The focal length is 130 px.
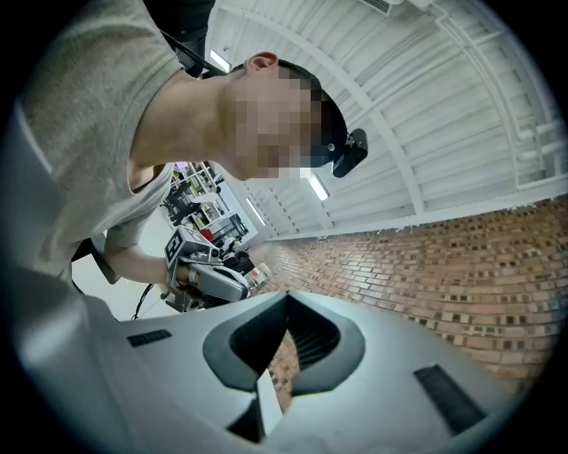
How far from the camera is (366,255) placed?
52.63 inches

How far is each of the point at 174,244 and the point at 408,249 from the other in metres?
1.569

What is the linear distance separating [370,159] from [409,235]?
44.13 inches

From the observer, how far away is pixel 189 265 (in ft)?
0.611

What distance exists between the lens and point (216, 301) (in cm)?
18.7

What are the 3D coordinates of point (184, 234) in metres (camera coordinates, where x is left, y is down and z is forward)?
(0.183, 0.017, 0.211)

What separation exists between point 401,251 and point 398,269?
0.232 m

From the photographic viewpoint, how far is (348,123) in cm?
146.5

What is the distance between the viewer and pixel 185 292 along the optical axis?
0.613ft

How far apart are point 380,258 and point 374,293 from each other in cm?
43.6

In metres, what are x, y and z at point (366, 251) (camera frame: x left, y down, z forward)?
(-0.956, 0.304, 1.401)

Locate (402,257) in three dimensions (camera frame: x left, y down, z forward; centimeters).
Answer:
(-105.4, 29.0, 95.4)

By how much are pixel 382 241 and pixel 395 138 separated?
3.911 feet

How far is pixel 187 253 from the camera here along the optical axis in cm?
20.5

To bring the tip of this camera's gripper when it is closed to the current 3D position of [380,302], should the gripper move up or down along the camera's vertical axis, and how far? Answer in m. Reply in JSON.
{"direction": "down", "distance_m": 0.506}

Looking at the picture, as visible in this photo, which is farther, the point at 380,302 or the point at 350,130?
the point at 350,130

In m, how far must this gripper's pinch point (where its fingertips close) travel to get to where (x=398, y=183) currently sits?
2.102

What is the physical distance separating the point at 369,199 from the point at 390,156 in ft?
2.437

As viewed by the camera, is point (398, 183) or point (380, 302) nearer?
point (380, 302)

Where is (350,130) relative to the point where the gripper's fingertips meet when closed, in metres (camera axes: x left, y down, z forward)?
(-0.912, -1.364, 1.413)

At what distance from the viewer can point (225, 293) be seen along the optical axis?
0.549 feet

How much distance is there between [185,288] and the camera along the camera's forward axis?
0.188m

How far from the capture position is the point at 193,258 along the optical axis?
0.204 m
